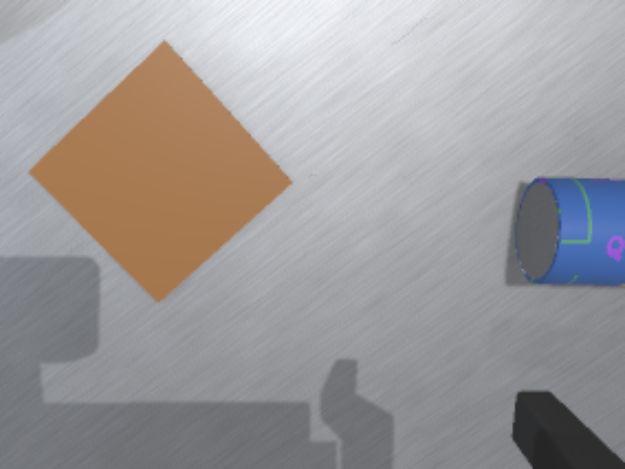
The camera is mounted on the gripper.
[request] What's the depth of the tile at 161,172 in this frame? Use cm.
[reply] The tile at 161,172 appears at a camera distance of 24.8 cm.
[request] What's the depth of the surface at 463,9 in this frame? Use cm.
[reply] The surface at 463,9 appears at a camera distance of 25.2 cm.
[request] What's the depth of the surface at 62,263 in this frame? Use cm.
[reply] The surface at 62,263 appears at a camera distance of 25.2 cm.
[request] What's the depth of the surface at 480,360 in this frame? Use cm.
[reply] The surface at 480,360 appears at a camera distance of 27.8 cm.
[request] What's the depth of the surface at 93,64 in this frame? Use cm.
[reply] The surface at 93,64 appears at a camera distance of 24.0 cm.
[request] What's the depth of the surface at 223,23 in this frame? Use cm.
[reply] The surface at 223,23 appears at a camera distance of 24.3 cm.
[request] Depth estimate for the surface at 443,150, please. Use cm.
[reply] The surface at 443,150 lies at roughly 26.1 cm from the camera.
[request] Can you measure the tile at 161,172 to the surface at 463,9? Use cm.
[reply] Straight-line distance, the tile at 161,172 to the surface at 463,9: 10.5 cm.
